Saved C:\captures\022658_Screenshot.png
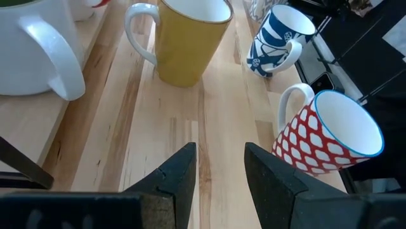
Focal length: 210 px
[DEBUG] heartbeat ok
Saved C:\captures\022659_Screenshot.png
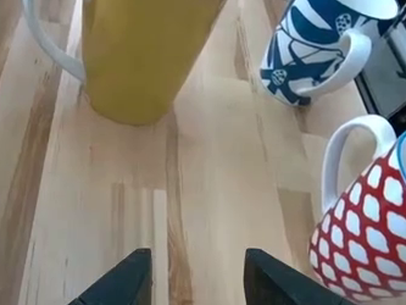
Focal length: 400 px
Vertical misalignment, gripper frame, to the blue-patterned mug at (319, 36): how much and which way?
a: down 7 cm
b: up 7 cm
b
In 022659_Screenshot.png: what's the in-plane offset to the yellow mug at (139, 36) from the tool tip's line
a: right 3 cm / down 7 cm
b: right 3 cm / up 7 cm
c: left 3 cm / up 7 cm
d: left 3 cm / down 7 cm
c
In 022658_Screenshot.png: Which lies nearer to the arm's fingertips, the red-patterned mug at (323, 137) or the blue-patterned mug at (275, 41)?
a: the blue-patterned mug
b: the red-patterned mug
b
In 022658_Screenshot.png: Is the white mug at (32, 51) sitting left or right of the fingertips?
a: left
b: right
a
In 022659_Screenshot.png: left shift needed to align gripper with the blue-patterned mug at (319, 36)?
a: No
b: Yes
a
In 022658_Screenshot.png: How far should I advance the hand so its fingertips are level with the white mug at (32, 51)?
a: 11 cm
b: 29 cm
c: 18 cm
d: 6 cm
d
